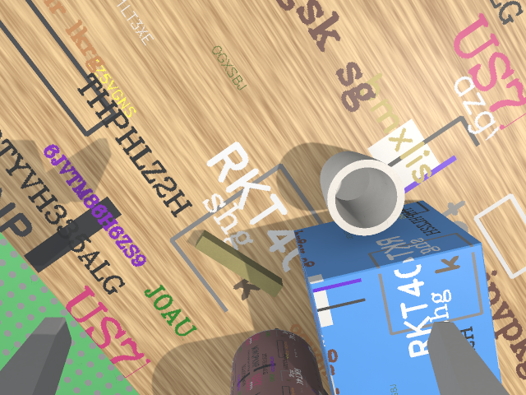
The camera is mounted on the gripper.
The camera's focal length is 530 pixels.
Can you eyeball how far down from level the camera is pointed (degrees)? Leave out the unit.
77

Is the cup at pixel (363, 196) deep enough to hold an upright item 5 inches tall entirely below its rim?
no

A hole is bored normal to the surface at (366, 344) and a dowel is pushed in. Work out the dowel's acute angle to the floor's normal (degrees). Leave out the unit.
0

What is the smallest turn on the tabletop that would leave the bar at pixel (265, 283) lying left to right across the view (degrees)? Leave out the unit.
34

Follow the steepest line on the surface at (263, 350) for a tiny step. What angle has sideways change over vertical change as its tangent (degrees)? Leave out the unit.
0

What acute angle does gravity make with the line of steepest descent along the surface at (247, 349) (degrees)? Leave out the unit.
0

